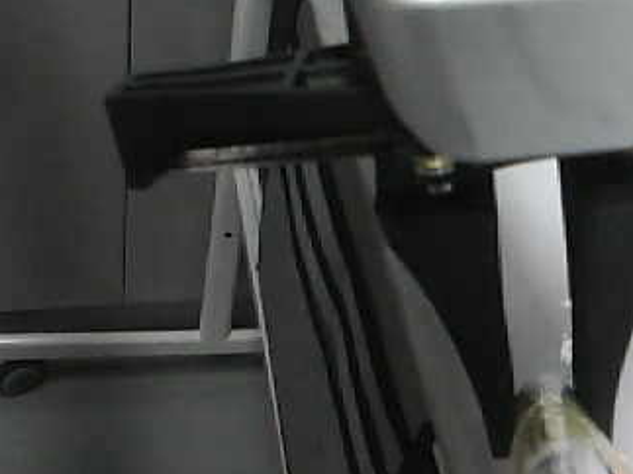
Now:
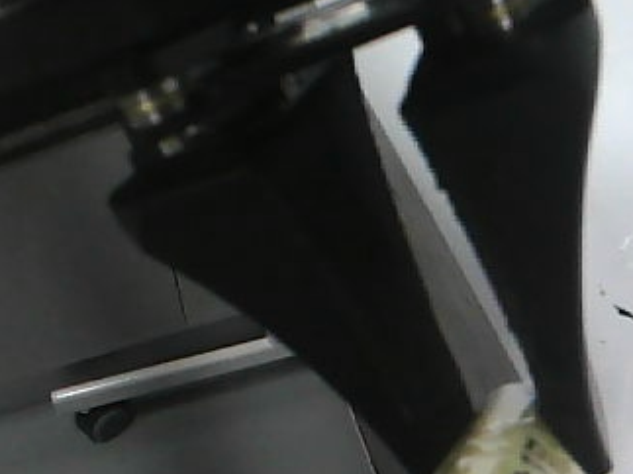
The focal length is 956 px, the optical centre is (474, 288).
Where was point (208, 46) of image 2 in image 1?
moved
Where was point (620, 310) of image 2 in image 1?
hidden
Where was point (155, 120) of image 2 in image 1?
moved
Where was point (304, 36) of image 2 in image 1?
moved
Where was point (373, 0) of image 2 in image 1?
moved
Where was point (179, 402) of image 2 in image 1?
[94, 374]
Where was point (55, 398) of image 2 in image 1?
out of view
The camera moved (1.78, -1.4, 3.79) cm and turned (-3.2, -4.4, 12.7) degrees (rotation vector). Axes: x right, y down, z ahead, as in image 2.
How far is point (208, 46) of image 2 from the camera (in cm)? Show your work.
In image 1: it moved, so can't triangulate
Depth by eye ≈ 10.5 cm
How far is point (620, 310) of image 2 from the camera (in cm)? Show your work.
In image 1: hidden, so can't triangulate
Depth by eye ≈ 27.5 cm
